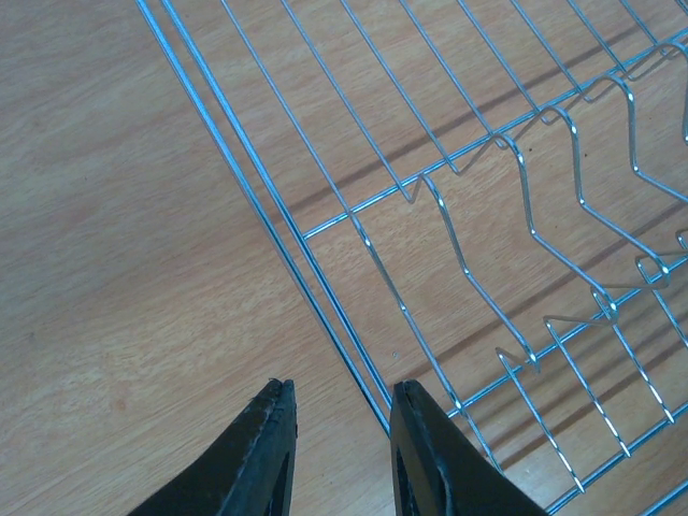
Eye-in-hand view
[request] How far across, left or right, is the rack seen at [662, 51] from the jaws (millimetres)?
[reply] It's 207 mm to the right.
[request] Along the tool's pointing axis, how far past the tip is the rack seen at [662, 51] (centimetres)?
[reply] About 23.8 cm, forward only.
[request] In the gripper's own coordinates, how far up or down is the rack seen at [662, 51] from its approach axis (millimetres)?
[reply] It's 73 mm up.
